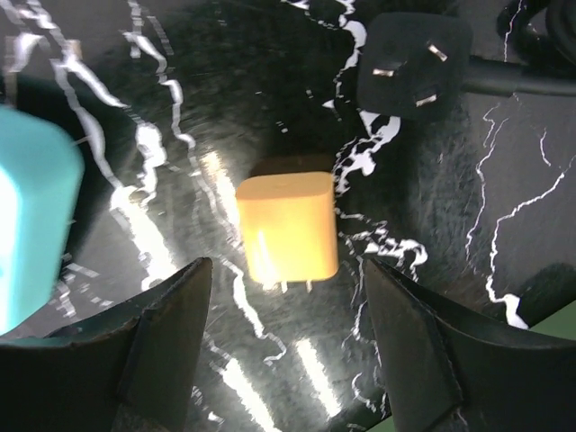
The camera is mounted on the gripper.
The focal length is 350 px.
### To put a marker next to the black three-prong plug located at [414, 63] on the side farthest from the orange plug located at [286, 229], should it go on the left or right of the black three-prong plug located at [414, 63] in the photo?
Right.

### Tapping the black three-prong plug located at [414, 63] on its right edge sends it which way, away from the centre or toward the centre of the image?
Toward the centre.

